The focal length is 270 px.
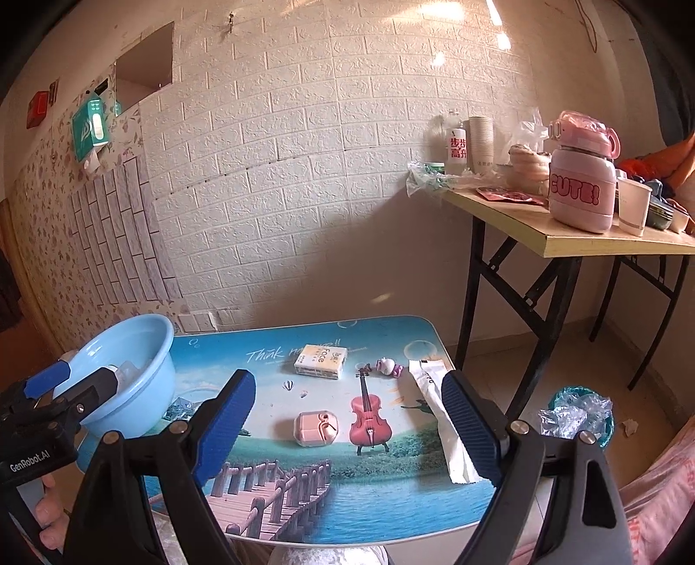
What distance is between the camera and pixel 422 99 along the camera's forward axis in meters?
0.599

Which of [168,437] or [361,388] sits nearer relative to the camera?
[168,437]

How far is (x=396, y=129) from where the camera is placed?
0.653m

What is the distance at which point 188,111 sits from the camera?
57.8 centimetres

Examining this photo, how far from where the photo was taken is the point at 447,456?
0.209m

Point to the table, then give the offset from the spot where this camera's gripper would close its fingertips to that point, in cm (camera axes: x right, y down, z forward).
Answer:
(269, 491), offset (-7.9, 15.6, 7.7)

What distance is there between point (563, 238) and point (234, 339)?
20.67 inches

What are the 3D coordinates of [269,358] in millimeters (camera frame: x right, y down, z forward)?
(-123, 94, 399)

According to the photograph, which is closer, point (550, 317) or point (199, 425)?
point (199, 425)

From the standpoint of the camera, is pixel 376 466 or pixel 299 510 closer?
pixel 299 510

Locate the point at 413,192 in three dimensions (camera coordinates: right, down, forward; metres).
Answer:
(0.151, -0.244, 0.566)

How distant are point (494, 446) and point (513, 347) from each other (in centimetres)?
125.9

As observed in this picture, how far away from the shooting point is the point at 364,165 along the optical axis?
710 millimetres

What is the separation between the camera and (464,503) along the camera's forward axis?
0.566 feet

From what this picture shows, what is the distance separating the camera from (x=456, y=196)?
1.452 feet

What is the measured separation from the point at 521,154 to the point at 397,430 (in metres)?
0.509

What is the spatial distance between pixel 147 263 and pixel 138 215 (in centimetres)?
20.0

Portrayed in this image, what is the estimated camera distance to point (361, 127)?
2.134 ft
